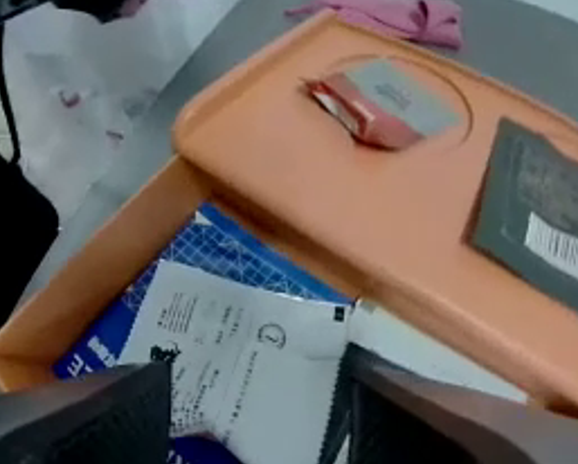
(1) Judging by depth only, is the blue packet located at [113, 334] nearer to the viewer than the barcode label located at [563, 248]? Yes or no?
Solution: No.
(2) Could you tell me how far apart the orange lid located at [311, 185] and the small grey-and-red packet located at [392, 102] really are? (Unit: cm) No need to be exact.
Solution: 6 cm.
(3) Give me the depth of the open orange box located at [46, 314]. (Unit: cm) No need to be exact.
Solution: 13 cm.
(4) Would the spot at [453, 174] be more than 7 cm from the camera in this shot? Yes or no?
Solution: Yes.
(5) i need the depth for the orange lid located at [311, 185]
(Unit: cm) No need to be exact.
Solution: 14 cm.
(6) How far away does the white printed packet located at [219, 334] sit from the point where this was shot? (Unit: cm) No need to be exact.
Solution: 15 cm.
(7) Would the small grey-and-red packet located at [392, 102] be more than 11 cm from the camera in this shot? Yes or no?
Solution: Yes.
